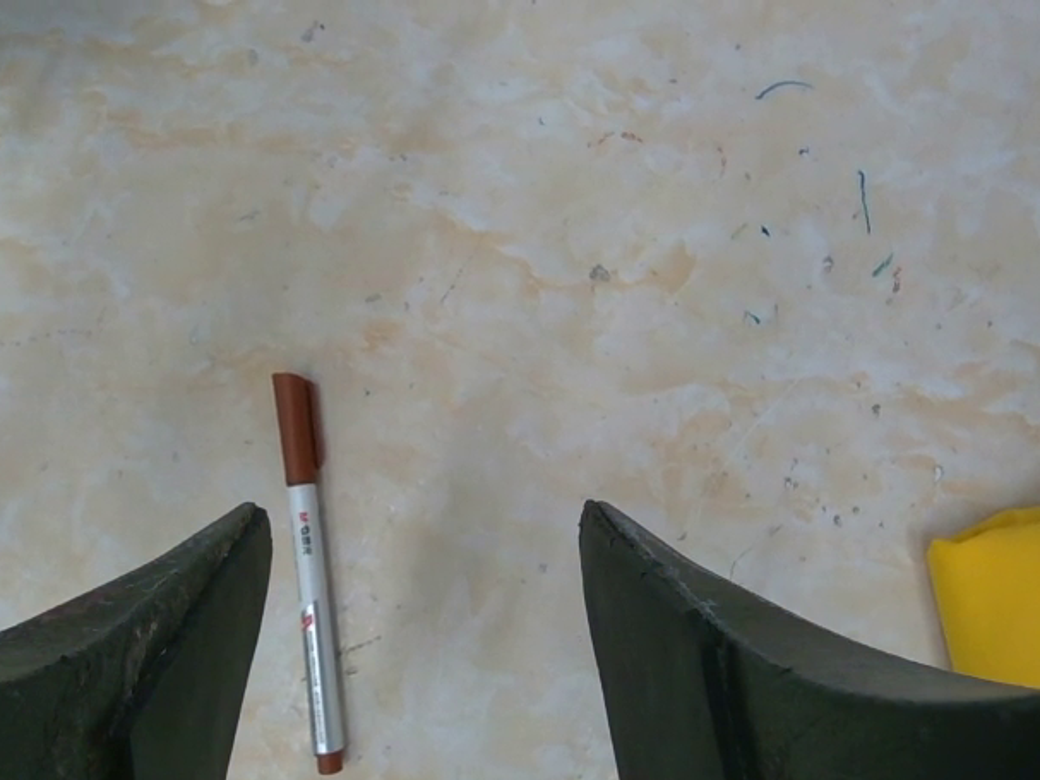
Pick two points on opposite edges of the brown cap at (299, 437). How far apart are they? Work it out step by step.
Physical span ≈ 4.0 cm
Edges: (291, 375), (306, 483)
Span in pixels = √((306 − 291)² + (483 − 375)²) = 109 px
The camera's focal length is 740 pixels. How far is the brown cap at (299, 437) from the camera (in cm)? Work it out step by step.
Distance from the camera = focal length × physical span ÷ span in pixels = 740 × 4.0 ÷ 109 = 27.2 cm
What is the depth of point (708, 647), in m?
0.082
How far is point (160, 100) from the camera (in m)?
0.301
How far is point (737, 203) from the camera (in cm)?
27.9
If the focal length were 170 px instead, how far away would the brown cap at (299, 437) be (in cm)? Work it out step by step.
Distance from the camera = focal length × physical span ÷ span in pixels = 170 × 4.0 ÷ 109 = 6.2 cm
